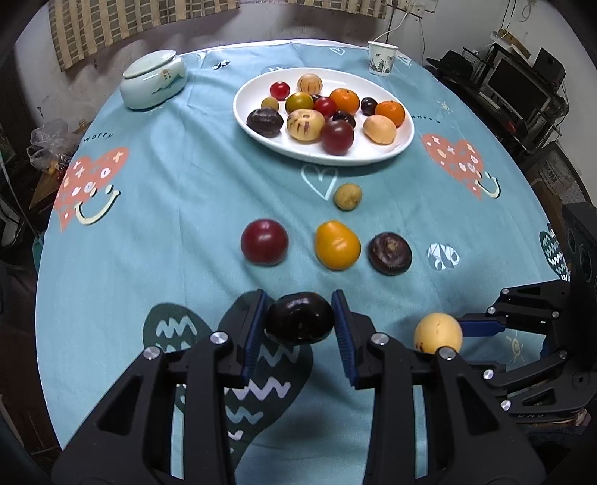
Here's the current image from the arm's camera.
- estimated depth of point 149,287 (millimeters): 171
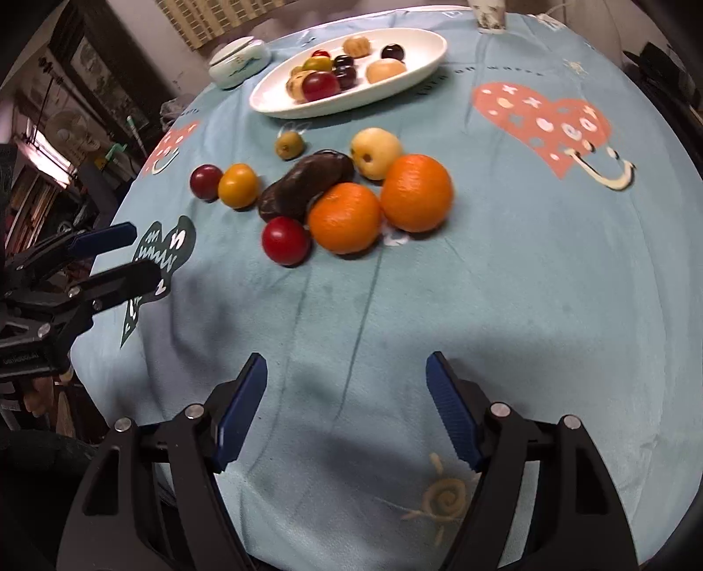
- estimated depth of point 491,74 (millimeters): 199
